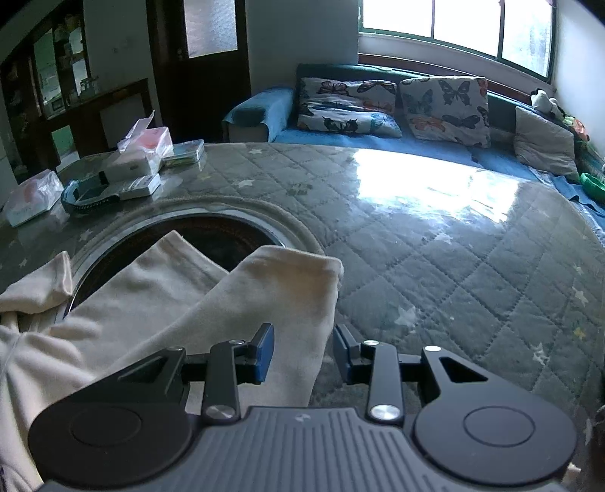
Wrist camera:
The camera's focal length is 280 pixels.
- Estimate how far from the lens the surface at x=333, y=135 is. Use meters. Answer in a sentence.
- Measured from the camera, the surface at x=333, y=135 is 1.391 meters away.
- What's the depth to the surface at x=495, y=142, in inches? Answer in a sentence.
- The surface at x=495, y=142 appears at a camera distance of 58.9 inches.
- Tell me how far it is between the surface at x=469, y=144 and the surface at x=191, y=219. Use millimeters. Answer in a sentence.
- The distance of the surface at x=469, y=144 from the surface at x=191, y=219 is about 1791 millimeters.
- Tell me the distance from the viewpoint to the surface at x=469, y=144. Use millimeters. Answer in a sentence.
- Looking through the camera, the surface at x=469, y=144 is about 1443 millimeters away.
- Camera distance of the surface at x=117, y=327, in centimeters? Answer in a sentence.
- From the lens, the surface at x=117, y=327 is about 19.6 centimeters away.
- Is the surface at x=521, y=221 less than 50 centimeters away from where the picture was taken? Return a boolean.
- true
